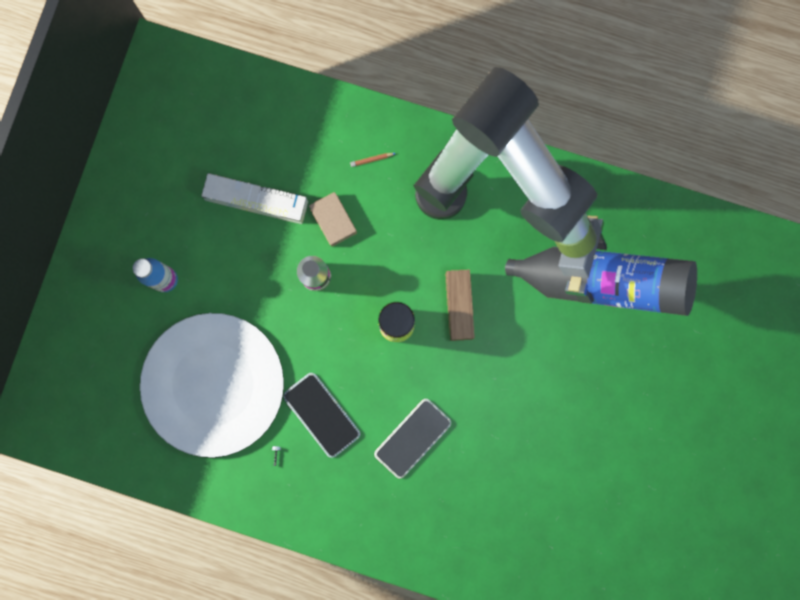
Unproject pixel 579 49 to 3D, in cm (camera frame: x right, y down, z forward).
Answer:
(49.1, -68.6, 251.0)

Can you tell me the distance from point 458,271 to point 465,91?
3.077ft

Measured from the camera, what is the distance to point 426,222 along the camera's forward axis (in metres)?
1.777

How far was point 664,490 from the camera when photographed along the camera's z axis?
1721mm

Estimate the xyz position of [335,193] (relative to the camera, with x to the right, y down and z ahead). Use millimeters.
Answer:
(-124, -204, 1757)

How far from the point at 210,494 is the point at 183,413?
0.160m

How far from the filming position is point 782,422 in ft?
5.688

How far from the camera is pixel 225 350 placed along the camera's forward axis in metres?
1.747

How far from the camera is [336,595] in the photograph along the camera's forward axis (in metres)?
2.356

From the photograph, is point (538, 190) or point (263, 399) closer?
point (538, 190)

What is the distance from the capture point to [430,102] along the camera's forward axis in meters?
2.495

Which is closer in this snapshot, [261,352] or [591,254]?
[591,254]

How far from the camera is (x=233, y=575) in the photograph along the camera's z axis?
2.362m

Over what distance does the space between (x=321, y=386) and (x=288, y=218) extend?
1.069 feet

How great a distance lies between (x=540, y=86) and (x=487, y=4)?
0.273m

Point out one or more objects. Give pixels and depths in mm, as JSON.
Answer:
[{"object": "box", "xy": [333, 219], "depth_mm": 1751}, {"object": "phone", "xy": [321, 415], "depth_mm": 1729}]

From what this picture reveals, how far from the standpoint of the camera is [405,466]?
1719 mm
